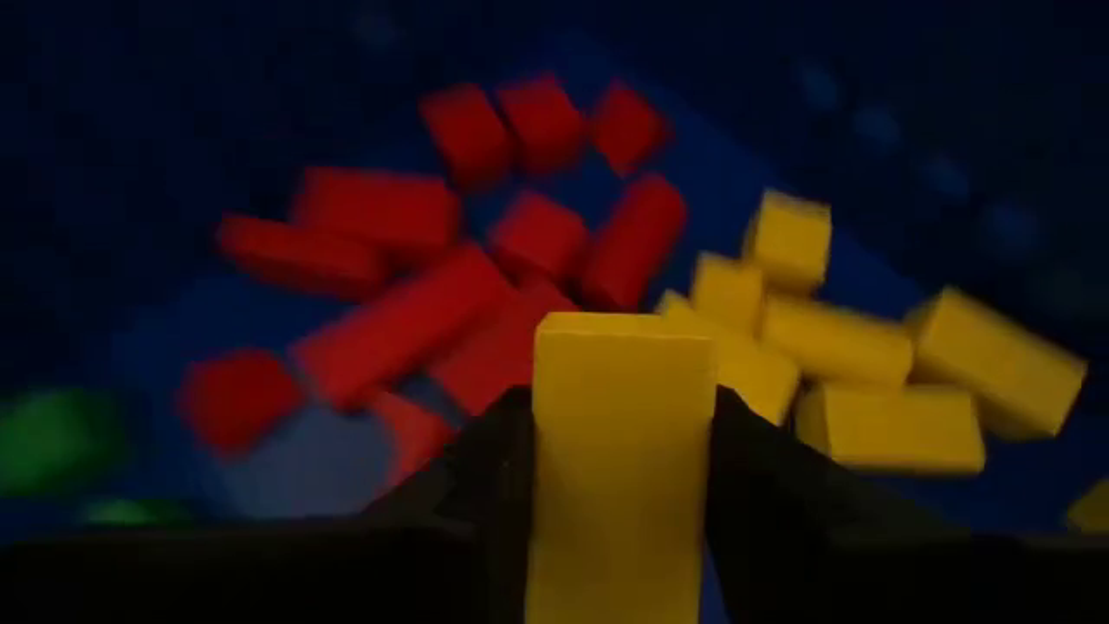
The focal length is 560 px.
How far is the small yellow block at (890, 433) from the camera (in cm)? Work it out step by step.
True size: about 3.0 cm
Endpoints: (889, 471), (892, 391)
Size in the image = sqrt((892 - 889)^2 + (471 - 391)^2) = 80 px
Depth = focal length * true size / size in the image = 560 * 3.0 / 80 = 21.0 cm
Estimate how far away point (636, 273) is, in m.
0.240
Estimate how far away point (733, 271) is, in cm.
24.8
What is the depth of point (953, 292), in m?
0.249
